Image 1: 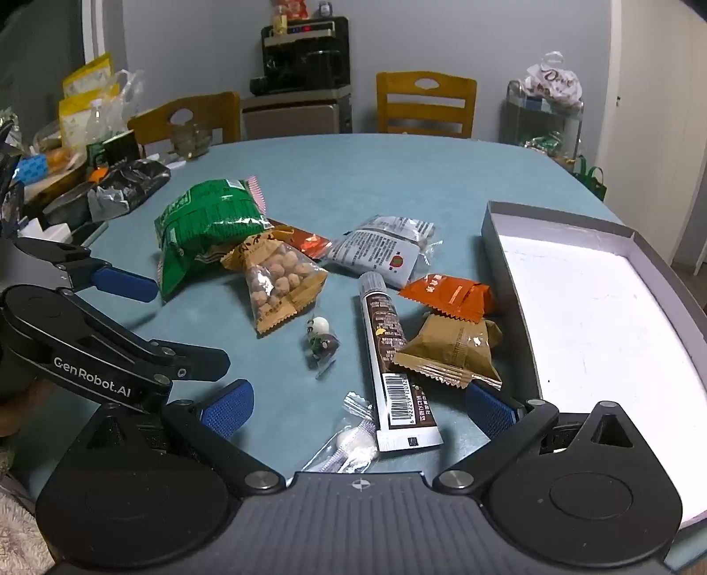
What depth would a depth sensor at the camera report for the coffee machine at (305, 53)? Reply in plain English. About 43.8 inches from the camera.
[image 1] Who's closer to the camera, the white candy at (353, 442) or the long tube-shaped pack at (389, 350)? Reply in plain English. The white candy is nearer the lens.
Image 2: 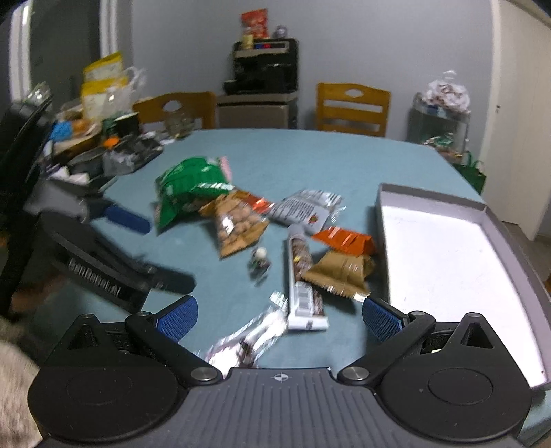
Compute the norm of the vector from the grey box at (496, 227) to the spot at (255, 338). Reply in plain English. Looks like 13.3 inches.
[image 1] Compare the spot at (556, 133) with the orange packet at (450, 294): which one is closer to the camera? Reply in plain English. Should be the orange packet at (450, 294).
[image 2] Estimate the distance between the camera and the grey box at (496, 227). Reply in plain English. Around 10.3 inches.
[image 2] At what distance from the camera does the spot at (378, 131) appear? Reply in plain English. The spot at (378, 131) sits about 51.0 inches away.
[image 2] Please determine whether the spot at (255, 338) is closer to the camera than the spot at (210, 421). No.
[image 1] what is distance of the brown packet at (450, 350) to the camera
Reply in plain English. Estimated at 6.8 inches.
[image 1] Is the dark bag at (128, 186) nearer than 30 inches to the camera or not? Yes.
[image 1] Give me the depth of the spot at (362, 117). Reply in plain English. 54.8 inches from the camera.
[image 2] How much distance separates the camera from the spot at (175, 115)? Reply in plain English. Maybe 28.3 inches.
